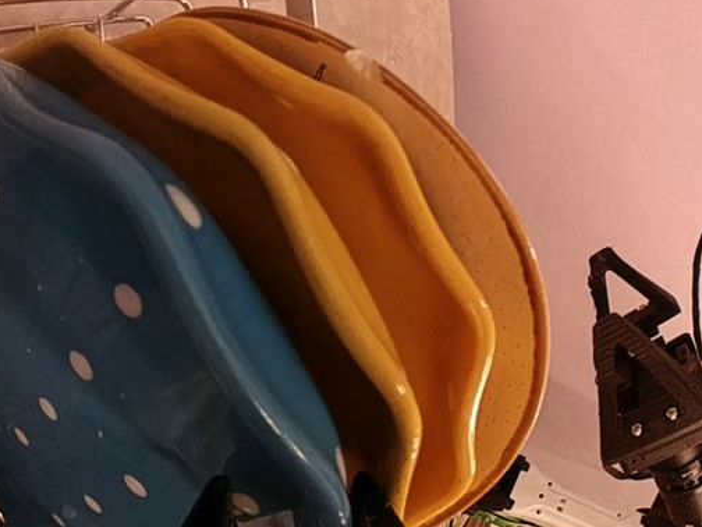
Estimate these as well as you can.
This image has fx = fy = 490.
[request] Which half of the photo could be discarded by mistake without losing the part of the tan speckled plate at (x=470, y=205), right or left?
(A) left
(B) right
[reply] A
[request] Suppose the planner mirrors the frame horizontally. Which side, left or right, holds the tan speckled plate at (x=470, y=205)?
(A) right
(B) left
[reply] B
